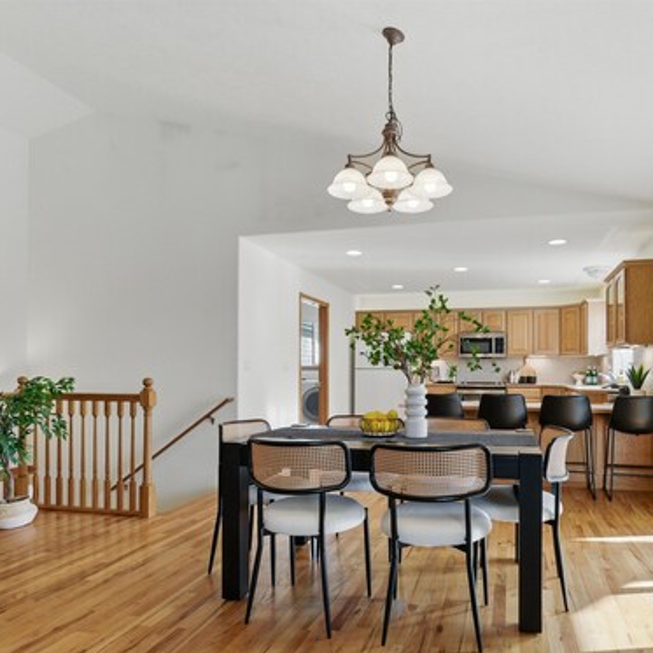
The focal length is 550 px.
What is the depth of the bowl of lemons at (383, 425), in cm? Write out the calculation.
Edge pixels: (359, 424), (403, 423)
Real span ≈ 21.9 cm
Span in pixels = √((403 - 359)² + (424 - 423)²) = 44 px
Depth = focal length · real span / span in pixels = 550 · 21.9 / 44 = 273.8 cm
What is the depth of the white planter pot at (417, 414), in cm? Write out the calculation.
Edge pixels: (416, 383), (416, 438)
Real span ≈ 27.1 cm
Span in pixels = 438 - 383 = 55 px
Depth = focal length · real span / span in pixels = 550 · 27.1 / 55 = 271.0 cm
